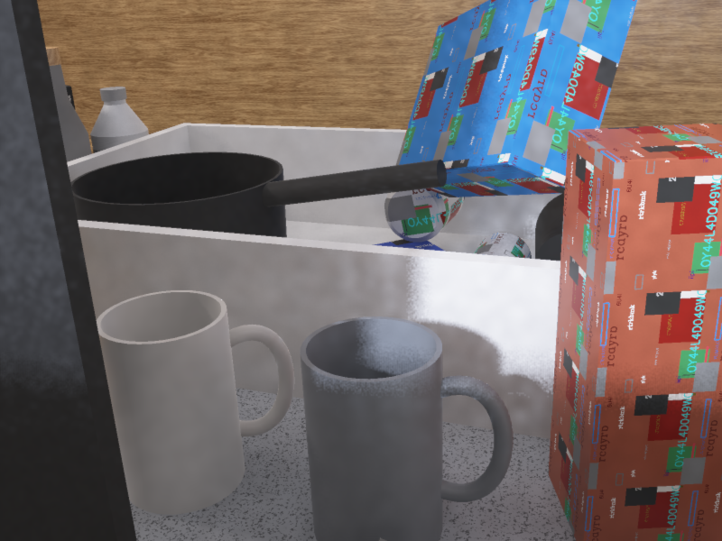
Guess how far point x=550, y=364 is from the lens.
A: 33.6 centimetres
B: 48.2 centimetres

B

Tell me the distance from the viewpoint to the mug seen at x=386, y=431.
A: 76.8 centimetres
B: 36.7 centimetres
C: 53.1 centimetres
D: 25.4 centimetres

B

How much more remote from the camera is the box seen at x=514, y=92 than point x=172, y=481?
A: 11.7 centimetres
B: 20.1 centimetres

A

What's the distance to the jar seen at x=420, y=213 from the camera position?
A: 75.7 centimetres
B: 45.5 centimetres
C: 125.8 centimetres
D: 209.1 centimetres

A

